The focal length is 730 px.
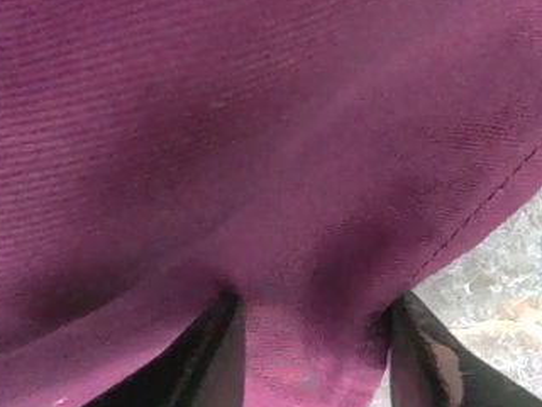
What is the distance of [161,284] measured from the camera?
0.136m

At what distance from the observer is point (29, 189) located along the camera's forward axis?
0.112m

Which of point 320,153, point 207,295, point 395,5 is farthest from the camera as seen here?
point 207,295

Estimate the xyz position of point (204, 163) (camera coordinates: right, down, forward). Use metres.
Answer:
(-0.010, -0.006, 0.115)

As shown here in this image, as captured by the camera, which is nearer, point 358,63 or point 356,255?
point 358,63

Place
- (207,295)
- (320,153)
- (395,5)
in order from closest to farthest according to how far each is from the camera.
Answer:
(395,5), (320,153), (207,295)

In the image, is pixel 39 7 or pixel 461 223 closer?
pixel 39 7

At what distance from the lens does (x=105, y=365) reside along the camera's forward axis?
0.486 ft

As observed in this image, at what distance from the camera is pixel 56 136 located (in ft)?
0.352

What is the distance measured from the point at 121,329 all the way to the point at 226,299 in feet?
0.076

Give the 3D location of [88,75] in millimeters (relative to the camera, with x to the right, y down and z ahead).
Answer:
(-25, -17, 102)

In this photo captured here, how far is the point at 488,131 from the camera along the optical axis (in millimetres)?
111

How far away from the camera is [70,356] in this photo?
144mm

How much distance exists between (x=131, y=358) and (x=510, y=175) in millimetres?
82

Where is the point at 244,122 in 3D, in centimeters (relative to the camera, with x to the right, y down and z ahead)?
(-0.4, -1.2, 10.9)

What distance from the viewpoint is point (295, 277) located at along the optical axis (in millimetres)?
138

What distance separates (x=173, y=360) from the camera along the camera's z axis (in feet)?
0.340

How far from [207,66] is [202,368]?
0.041m

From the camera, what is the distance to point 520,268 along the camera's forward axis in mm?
138

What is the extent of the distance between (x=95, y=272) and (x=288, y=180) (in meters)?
0.037

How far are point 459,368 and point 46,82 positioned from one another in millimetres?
68

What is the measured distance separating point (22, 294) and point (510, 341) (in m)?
0.100

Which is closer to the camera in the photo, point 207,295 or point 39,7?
point 39,7
